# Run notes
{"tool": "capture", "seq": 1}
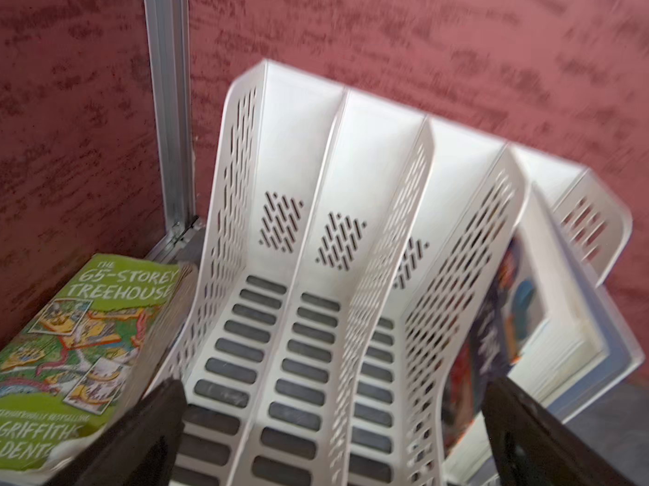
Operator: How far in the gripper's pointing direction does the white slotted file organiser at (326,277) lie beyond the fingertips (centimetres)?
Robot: I'd say 29.5 centimetres.
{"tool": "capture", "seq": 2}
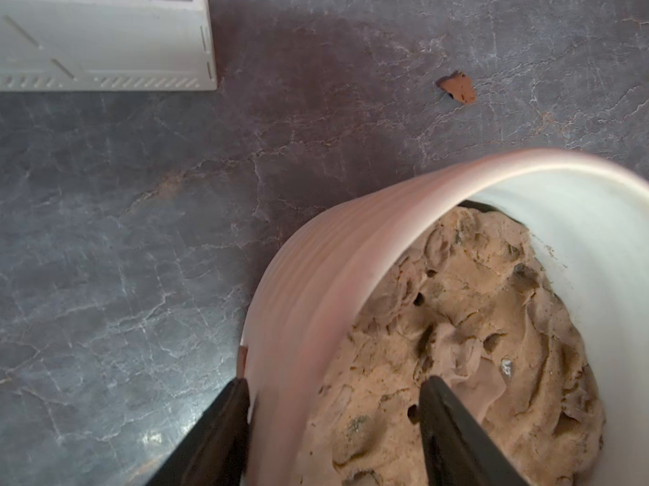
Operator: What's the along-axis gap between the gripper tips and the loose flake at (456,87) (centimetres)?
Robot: Approximately 25.1 centimetres.
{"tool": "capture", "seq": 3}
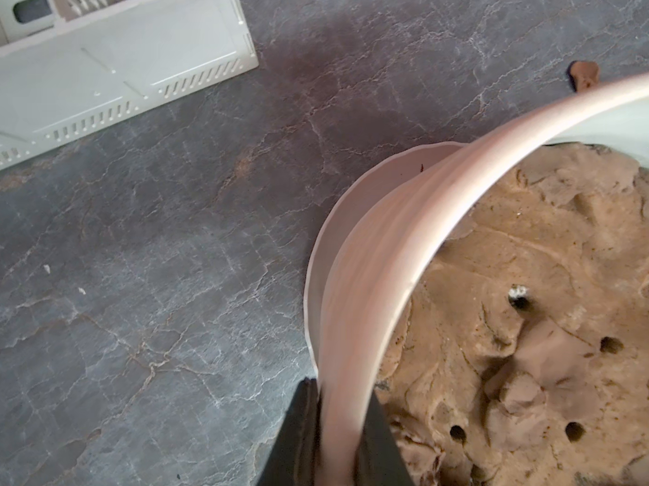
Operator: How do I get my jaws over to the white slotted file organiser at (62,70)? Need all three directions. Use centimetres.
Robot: The move is 14.7 centimetres to the left, 7.8 centimetres up and 12.1 centimetres forward.
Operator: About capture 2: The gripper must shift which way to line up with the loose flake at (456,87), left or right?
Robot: The loose flake at (456,87)? right.
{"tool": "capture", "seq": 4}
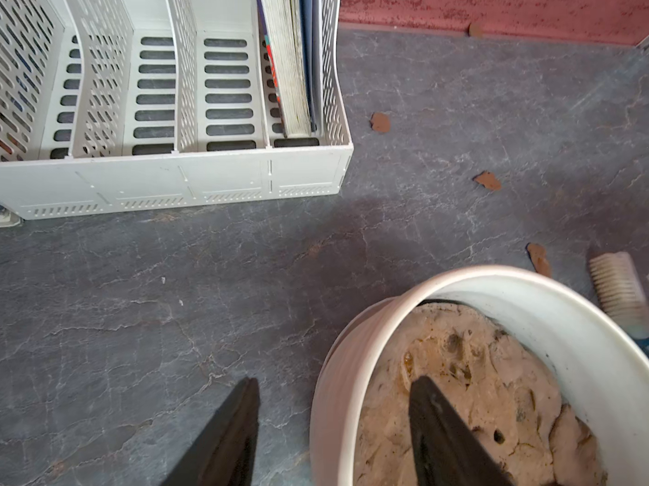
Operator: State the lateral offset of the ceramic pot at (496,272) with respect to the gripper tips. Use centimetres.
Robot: For the ceramic pot at (496,272): 9.9 centimetres to the right.
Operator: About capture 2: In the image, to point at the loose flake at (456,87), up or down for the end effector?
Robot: Move up in the image.
